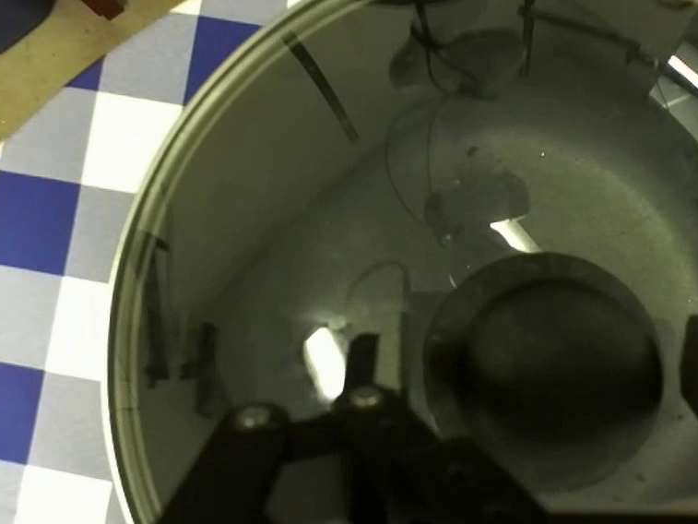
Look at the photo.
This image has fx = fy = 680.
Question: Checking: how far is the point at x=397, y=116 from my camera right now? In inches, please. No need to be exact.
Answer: 11 in

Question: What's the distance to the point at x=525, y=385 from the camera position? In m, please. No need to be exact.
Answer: 0.15 m

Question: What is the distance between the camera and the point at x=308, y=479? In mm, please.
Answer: 112 mm

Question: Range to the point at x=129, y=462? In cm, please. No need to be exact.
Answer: 22 cm

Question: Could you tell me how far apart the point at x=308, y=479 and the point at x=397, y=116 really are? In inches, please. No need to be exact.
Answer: 7 in

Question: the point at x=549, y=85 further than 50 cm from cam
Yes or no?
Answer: no

